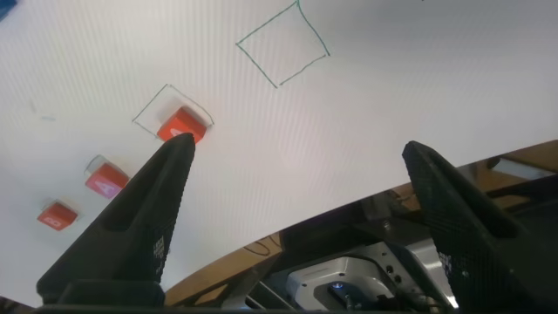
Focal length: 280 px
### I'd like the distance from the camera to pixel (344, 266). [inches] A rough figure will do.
About 15 inches

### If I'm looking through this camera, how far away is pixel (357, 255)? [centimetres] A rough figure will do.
About 38 centimetres

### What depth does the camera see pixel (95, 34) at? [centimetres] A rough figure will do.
About 21 centimetres

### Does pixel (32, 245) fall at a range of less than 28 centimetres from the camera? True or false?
False

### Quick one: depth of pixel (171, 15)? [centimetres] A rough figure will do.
About 20 centimetres

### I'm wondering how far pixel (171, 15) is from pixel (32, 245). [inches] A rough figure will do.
About 17 inches

